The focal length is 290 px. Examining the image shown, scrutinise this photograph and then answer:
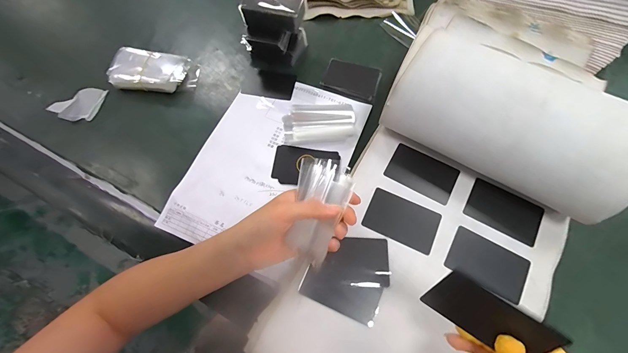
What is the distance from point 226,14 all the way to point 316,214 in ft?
1.502

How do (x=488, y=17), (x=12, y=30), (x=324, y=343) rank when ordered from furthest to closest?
(x=12, y=30), (x=488, y=17), (x=324, y=343)

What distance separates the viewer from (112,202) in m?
0.432

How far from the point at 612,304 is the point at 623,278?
0.038 metres

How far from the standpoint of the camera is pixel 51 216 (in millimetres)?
1201

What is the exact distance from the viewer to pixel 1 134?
0.476 m

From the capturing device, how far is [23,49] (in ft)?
2.436

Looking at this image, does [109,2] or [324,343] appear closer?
[324,343]

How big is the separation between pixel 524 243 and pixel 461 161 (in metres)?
0.121

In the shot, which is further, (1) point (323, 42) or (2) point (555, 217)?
(1) point (323, 42)

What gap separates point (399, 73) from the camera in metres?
0.340

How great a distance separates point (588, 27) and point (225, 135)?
0.617 m

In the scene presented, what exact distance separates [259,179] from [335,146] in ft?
0.402

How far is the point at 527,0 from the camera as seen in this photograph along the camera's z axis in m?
0.504

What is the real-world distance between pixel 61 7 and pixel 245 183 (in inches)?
24.37

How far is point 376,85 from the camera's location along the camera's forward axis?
0.482m

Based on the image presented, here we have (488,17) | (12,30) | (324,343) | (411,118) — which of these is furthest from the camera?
(12,30)

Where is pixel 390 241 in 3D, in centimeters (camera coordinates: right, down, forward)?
(9.0, 7.6, 34.6)

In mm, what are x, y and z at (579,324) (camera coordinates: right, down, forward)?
(311, 173, 344)

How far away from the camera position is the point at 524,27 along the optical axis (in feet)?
1.577

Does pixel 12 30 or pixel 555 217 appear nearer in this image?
pixel 555 217

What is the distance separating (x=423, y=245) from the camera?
0.341 metres

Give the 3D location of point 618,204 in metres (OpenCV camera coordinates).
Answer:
(0.296, 0.027, 0.285)
